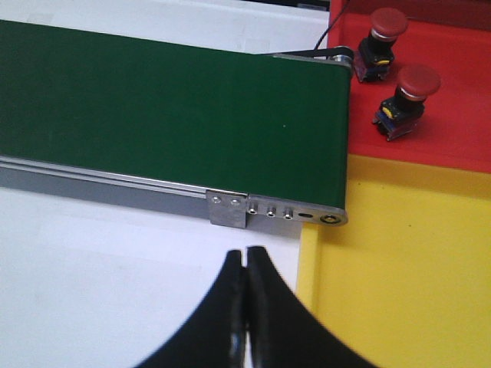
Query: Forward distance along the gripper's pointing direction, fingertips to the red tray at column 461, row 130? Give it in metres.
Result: Around 0.309 m to go.
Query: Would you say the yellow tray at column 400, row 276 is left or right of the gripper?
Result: Right!
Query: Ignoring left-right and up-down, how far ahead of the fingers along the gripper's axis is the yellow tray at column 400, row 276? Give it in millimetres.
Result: 188 mm.
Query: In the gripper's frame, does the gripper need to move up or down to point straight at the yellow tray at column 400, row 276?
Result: You'd move down.
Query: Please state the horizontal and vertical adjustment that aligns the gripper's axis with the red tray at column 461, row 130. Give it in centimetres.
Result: Move the gripper 23.2 cm to the right and 2.9 cm down.
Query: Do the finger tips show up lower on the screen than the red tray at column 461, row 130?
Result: Yes.
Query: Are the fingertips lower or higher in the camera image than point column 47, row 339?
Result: In the camera image, the fingertips appear higher than point column 47, row 339.
